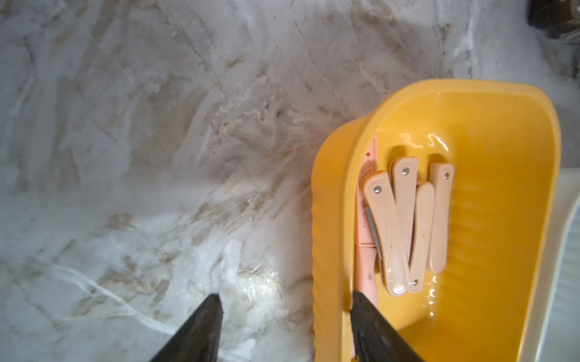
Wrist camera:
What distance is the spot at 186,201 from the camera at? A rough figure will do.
The scene depth at the spot at 186,201 is 13 cm.
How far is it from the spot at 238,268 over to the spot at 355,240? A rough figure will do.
The distance from the spot at 238,268 to the spot at 355,240 is 9 cm.
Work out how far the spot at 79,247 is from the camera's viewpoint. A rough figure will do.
The range from the camera to the spot at 79,247 is 12 cm.
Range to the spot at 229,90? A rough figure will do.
The spot at 229,90 appears at a camera distance of 13 cm.
